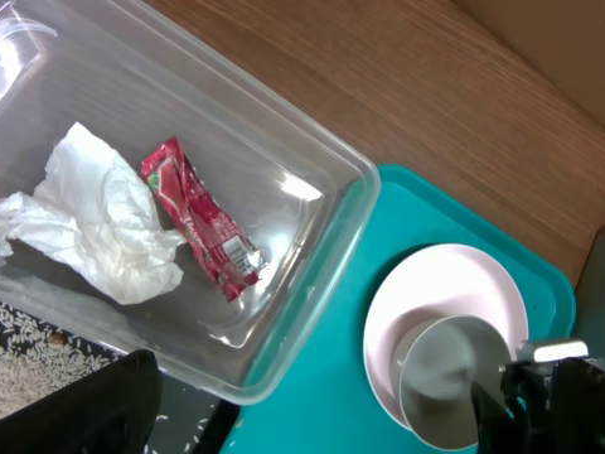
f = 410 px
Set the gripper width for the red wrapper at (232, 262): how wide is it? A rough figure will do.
About 3 cm
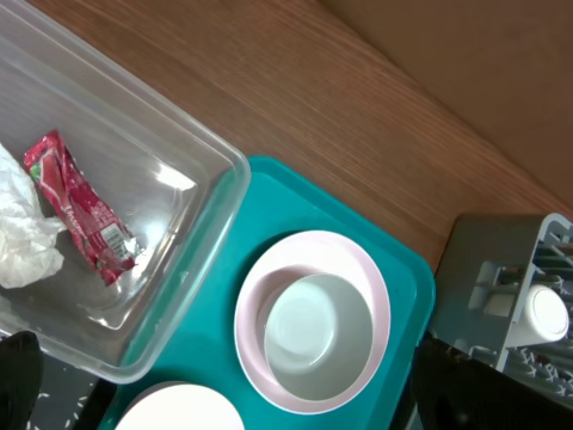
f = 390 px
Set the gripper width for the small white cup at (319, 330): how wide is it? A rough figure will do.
About 11 cm
